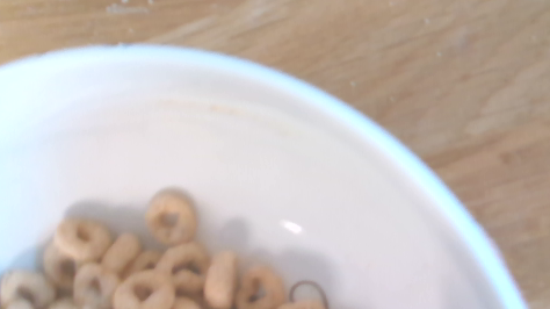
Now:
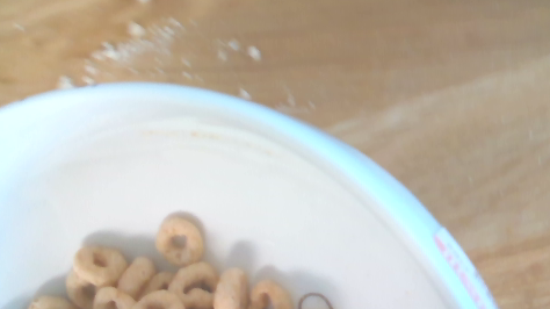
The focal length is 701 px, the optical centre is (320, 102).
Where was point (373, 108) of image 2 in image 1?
[228, 1]
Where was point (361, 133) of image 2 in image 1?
[214, 34]
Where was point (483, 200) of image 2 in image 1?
[369, 109]
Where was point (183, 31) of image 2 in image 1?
out of view
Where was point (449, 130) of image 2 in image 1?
[324, 23]
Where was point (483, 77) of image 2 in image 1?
out of view
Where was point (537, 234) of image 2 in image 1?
[439, 148]
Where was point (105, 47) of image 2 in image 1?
out of view
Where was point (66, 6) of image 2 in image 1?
out of view
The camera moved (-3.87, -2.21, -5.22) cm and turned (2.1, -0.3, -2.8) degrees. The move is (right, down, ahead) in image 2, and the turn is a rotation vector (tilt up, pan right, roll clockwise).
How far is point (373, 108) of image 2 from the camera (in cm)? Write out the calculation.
In image 1: (228, 1)
Lens distortion: small
Without the rotation = (228, 1) rotated by (-2.1, 0.3, 2.8) degrees = (237, 23)
Parallax in x = 237 − 373 = -136 px
Pixels from centre = 237 − 320 = -83 px
Depth = (focal length × move right − pixels from centre × move ahead) / parallax = (701 × (-3.87) − (-83) × (-5.22)) / (-136) = (-2712.87 − 433.26) / (-136) = -3146.13 / (-136) = 23.1 cm
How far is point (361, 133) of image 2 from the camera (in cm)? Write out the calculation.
In image 1: (214, 34)
Lens distortion: small
Without the rotation = (214, 34) rotated by (-2.1, 0.3, 2.8) degrees = (221, 55)
Parallax in x = 221 − 361 = -140 px
Pixels from centre = 221 − 320 = -99 px
Depth = (focal length × move right − pixels from centre × move ahead) / parallax = (701 × (-3.87) − (-99) × (-5.22)) / (-140) = (-2712.87 − 516.78) / (-140) = -3229.65 / (-140) = 23.1 cm
